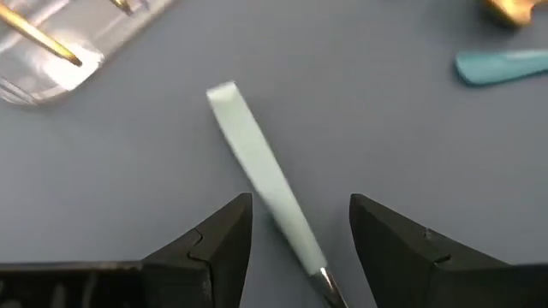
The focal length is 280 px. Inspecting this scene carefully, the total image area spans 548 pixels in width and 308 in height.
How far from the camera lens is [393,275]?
7.4cm

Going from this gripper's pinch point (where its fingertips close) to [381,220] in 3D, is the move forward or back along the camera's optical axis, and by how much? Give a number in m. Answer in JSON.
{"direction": "back", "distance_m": 0.029}

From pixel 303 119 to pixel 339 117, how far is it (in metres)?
0.02

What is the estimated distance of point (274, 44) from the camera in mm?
145

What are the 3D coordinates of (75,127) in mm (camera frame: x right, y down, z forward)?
(-93, -14, 127)

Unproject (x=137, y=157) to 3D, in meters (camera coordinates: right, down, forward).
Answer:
(-0.061, 0.001, 0.122)

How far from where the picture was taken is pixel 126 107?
0.429ft

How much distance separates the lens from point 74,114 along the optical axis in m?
0.13

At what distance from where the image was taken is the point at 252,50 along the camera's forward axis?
0.14 metres

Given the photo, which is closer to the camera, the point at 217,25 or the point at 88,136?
the point at 88,136

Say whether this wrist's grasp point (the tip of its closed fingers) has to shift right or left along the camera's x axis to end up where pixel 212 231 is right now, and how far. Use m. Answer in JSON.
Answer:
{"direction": "left", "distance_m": 0.027}

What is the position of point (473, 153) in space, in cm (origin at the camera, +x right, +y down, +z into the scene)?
(8.9, -0.1, 12.4)

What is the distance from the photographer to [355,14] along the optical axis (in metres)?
0.15

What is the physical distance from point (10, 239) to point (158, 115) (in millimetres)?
75

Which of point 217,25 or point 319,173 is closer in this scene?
point 319,173

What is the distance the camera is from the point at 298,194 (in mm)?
117

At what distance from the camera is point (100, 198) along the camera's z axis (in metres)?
0.12

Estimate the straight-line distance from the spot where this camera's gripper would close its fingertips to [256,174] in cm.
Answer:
2.2

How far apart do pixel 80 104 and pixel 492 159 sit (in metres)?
0.19

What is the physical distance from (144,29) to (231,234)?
0.13 m

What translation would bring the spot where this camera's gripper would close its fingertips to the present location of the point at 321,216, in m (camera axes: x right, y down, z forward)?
(0.008, 0.005, 0.004)

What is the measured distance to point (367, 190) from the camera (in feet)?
0.39

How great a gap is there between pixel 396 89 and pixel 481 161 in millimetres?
50

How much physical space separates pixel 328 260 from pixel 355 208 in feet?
0.08

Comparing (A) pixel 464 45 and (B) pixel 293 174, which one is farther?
(A) pixel 464 45
